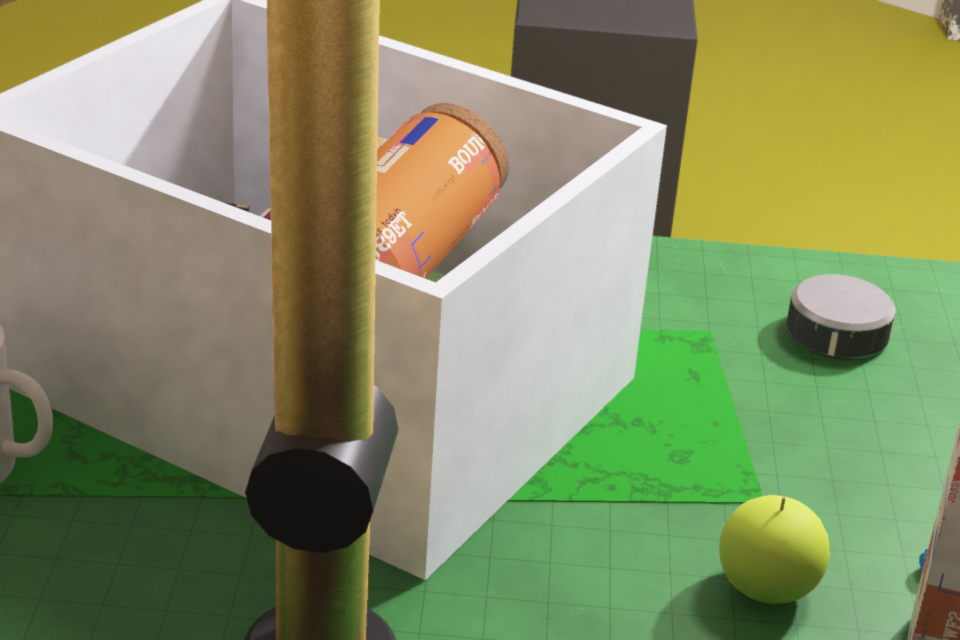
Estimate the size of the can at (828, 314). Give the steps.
Actual span ≈ 8.4 cm
Edges: (789, 306), (891, 327)
Span in the image = √((891 − 789)² + (327 − 306)²) = 104 px
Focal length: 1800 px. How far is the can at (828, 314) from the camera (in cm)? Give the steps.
Depth = focal length × actual span ÷ span in the image = 1800 × 8.4 ÷ 104 = 145.4 cm
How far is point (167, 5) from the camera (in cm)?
416.6
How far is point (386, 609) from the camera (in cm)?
117.1
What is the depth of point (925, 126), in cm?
386.3
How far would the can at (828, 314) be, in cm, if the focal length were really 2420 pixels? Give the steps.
Depth = focal length × actual span ÷ span in the image = 2420 × 8.4 ÷ 104 = 195.5 cm
